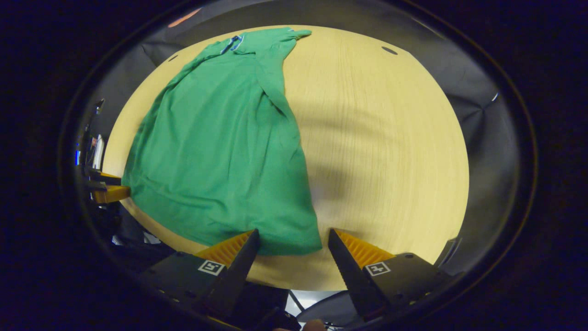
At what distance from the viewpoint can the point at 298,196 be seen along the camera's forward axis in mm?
136

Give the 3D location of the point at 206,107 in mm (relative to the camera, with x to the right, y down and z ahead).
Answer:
(-121, -97, 158)

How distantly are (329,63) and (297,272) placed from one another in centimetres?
34.4

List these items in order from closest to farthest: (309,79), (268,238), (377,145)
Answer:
1. (268,238)
2. (377,145)
3. (309,79)

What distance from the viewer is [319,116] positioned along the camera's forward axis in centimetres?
15.8

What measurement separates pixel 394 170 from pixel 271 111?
0.162 m

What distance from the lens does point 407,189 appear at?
13.7 cm

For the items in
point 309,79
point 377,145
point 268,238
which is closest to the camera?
point 268,238

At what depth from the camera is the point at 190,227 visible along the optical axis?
5.05 inches

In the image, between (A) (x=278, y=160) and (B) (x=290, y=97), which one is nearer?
(A) (x=278, y=160)

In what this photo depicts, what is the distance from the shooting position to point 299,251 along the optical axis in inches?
4.96

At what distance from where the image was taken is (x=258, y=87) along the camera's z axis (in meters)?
0.162

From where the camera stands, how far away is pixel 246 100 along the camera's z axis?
158 millimetres

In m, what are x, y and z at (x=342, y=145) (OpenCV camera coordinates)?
(0.051, -0.029, 0.150)

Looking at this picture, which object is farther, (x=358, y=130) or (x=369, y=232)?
(x=358, y=130)

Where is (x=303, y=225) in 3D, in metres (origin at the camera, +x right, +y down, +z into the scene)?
(0.008, 0.061, 0.130)

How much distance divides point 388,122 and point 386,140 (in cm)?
3.4

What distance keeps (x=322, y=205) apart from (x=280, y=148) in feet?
0.252

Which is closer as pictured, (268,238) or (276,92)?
(268,238)

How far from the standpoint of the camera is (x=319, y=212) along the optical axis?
13.7 cm

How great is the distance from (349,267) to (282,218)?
0.078 metres

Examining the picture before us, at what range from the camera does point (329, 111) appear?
0.159 m
